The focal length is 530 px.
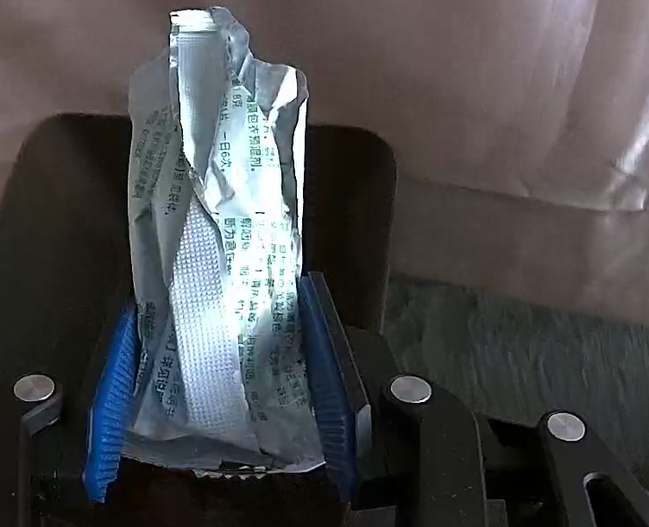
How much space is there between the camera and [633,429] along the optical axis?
0.39 meters

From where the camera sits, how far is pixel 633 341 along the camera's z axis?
1.338ft

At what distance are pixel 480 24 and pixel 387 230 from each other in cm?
8.9

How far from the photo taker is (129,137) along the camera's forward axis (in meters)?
0.23

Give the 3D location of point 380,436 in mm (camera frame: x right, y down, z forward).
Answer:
(9, 27, 78)

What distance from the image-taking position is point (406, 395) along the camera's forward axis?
0.08 metres

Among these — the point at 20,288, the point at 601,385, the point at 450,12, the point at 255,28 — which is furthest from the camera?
the point at 601,385

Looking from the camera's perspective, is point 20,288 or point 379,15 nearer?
point 379,15

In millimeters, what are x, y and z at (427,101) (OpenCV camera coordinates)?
(39, -57, 185)

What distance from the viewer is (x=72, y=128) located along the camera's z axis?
237 millimetres

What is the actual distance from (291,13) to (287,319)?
0.10 meters

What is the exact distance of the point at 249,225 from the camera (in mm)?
104

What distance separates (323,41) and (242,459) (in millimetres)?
132

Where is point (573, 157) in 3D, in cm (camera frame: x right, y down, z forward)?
(10.1, -3.7, 19.3)

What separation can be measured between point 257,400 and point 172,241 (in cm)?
3.6

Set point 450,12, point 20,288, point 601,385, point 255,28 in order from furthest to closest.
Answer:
point 601,385 > point 20,288 > point 255,28 > point 450,12

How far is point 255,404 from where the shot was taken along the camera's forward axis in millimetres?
103

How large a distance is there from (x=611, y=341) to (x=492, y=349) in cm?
11.2

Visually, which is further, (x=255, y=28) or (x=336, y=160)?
(x=336, y=160)

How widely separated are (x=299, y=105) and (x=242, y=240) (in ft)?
0.12

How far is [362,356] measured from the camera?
0.313 ft

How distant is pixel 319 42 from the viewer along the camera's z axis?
17.0 cm

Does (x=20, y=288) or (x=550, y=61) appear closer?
(x=550, y=61)
